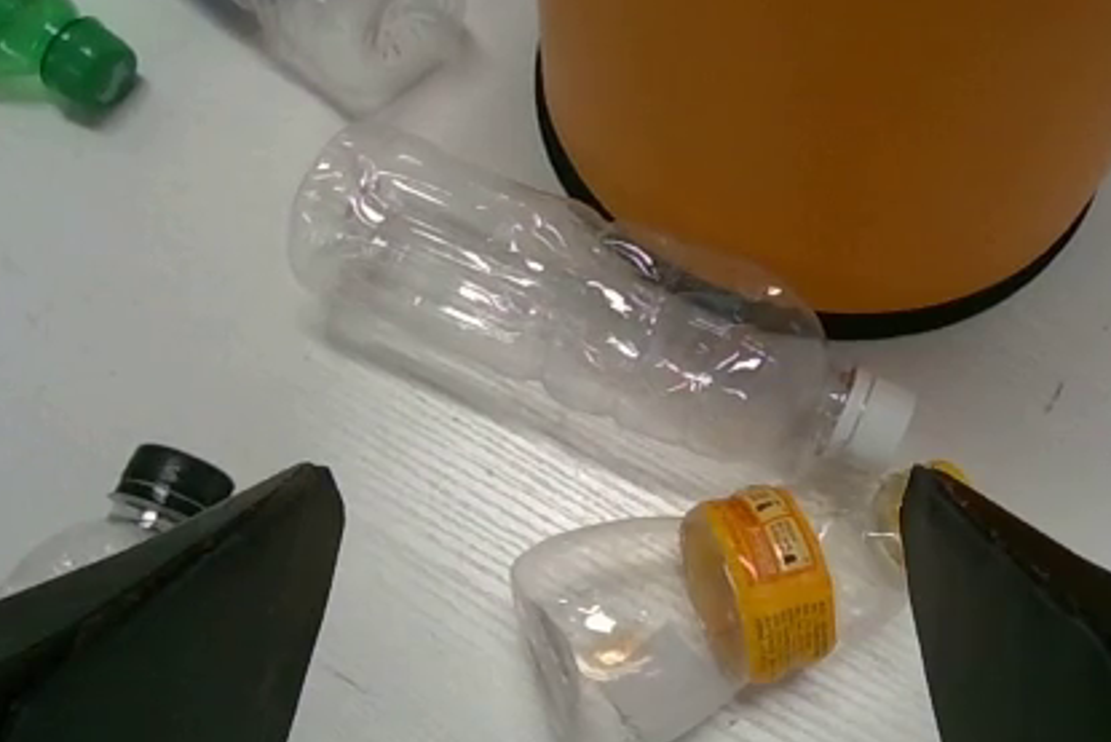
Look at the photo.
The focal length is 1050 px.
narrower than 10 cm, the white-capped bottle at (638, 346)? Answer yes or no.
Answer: yes
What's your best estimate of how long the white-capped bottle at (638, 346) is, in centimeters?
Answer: about 21.5 cm
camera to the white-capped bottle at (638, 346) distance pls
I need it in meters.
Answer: about 0.362 m
